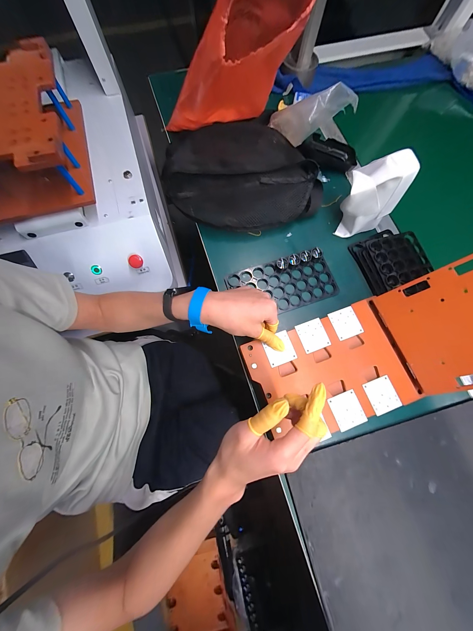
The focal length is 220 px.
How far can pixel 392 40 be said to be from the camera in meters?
0.60

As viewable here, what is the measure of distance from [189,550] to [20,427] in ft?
0.84

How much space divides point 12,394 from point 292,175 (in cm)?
53.4

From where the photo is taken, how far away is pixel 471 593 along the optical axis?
0.932ft

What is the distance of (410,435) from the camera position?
0.34 meters

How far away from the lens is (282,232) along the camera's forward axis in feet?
1.40

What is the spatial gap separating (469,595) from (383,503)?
0.13m

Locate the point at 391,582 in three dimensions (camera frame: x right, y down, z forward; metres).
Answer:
(0.209, 0.362, 0.293)

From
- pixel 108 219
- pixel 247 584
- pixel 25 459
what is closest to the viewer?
pixel 25 459

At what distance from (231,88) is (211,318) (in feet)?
1.17

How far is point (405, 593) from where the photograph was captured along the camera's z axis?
0.954ft

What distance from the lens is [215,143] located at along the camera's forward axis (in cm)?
42.5

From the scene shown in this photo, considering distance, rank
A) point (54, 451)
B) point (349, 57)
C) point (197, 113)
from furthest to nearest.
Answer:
point (349, 57) → point (197, 113) → point (54, 451)

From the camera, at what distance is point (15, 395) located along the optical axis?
24.2 cm

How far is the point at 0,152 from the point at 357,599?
800 millimetres

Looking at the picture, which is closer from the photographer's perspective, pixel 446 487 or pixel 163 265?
pixel 446 487

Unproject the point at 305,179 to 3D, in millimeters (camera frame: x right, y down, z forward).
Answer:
(134, -263, 419)

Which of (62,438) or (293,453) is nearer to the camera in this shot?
(293,453)

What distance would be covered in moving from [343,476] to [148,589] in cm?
29.3

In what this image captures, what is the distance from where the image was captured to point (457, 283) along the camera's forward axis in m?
0.28

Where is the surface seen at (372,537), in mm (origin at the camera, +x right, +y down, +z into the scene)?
(189, 310, 302)

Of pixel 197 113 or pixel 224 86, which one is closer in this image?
pixel 224 86

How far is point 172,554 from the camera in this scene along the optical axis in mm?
275
